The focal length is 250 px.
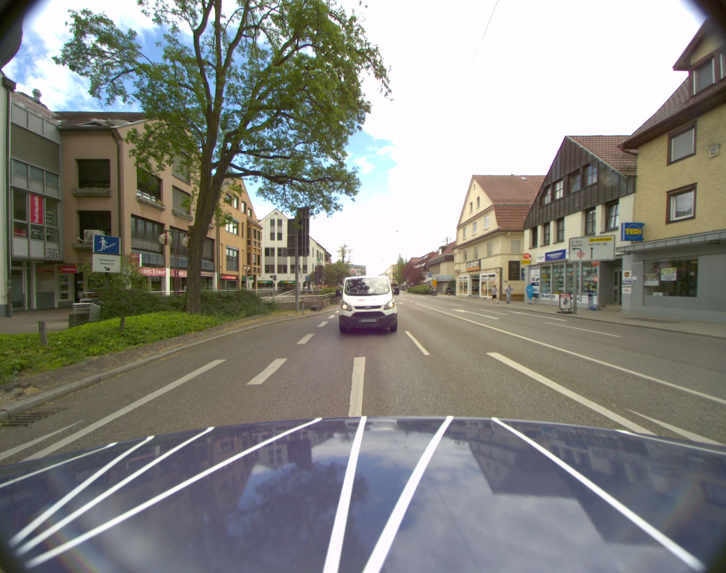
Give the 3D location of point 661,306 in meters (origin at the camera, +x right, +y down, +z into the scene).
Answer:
(13.78, 0.78, 11.81)

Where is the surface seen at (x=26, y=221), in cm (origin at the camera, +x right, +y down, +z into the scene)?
(-2120, -427, 1600)

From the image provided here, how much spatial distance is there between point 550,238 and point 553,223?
44.2 inches

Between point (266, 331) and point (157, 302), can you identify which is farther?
point (157, 302)

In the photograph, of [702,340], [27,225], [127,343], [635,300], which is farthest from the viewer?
[27,225]

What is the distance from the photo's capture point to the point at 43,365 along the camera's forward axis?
4.67m

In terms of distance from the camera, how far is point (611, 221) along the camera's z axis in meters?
14.7

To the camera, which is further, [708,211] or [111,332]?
[708,211]

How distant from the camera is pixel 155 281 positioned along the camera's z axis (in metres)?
24.8

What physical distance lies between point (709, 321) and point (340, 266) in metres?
41.1

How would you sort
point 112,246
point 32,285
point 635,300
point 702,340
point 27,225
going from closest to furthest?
1. point 702,340
2. point 112,246
3. point 635,300
4. point 27,225
5. point 32,285

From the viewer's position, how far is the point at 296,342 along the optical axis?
7876 mm

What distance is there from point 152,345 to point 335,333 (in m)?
5.16

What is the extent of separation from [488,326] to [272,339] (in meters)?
8.02

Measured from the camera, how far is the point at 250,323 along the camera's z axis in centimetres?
1092

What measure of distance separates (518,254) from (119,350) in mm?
29259

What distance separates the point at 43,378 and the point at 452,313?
15.1m

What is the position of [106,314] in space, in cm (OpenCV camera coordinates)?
(-964, 94, 954)

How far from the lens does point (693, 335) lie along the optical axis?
823cm

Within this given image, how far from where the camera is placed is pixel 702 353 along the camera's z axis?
621cm

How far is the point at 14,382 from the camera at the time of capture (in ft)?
14.2

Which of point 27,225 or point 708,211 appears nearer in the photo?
point 708,211

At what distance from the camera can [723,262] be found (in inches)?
385
